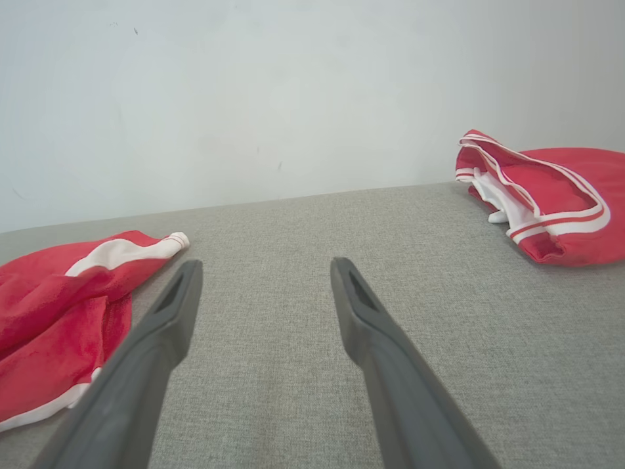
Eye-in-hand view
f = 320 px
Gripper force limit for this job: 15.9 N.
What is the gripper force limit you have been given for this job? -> 15.9 N
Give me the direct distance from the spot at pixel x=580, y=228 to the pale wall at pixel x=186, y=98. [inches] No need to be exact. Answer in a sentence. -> I'd say 22 inches.
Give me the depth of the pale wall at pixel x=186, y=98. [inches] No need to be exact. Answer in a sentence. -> Its depth is about 21 inches.
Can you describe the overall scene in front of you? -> I see a grey, fabric-like surface with a pale, plain wall behind it. A crumpled red and white cloth item lies at the left and another at the right, with clear space between them. My two gripper fingers reach in from the bottom of the view.
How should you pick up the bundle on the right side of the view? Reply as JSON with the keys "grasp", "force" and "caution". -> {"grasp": "pinch a raised fold of the fabric between both fingers", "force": "light to moderate", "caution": "lift slowly, since the cloth may unfold and hang down"}
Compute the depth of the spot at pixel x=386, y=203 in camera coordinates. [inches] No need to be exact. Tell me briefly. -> Looks like 15 inches.
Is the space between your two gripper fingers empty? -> Yes, nothing is held there.
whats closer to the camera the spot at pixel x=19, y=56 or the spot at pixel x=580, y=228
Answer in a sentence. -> It's the spot at pixel x=580, y=228.
